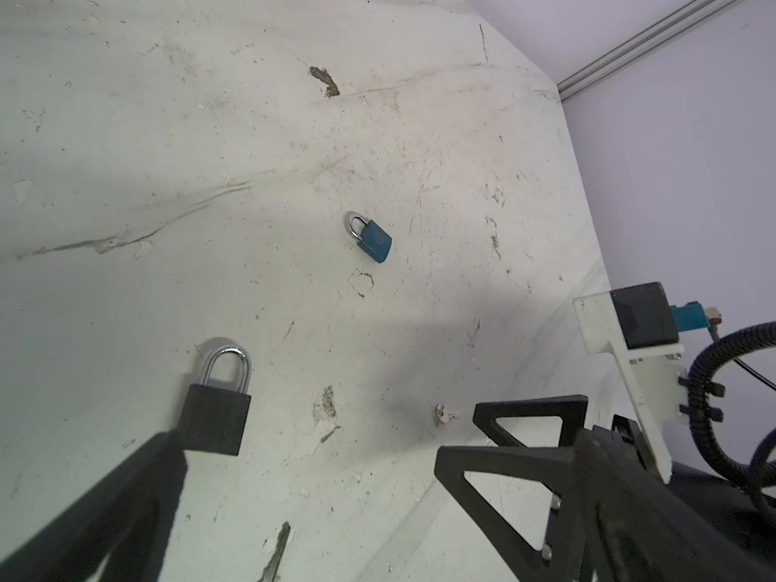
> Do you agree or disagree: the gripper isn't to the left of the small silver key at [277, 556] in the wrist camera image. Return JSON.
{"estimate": "agree"}
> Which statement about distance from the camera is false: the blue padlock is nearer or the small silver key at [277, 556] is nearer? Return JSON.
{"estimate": "the blue padlock is nearer"}
